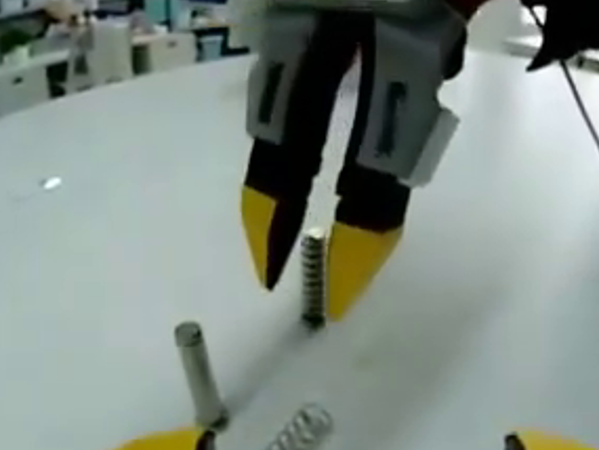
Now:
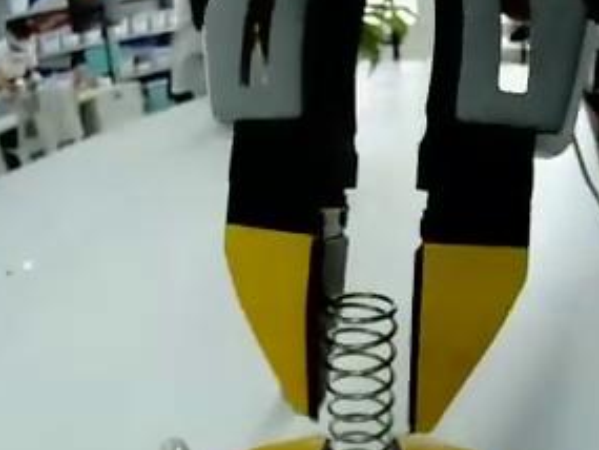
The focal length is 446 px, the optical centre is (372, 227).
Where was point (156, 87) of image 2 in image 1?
[211, 41]
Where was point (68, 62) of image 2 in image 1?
[125, 6]
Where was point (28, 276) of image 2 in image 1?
[56, 194]
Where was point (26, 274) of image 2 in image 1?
[54, 191]
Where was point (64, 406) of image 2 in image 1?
[71, 308]
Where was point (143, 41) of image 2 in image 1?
out of view
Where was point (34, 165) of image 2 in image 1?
[77, 96]
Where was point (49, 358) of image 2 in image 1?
[65, 263]
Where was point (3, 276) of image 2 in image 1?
[33, 188]
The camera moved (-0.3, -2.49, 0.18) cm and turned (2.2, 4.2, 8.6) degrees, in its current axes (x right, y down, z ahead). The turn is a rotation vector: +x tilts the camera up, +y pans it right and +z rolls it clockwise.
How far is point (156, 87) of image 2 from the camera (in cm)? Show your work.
In image 1: (211, 41)
Lens distortion: too large to triangulate
Depth by eye: about 357.2 cm
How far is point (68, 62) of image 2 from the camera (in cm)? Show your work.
In image 1: (125, 6)
Lens distortion: too large to triangulate
Depth by eye: about 331.1 cm
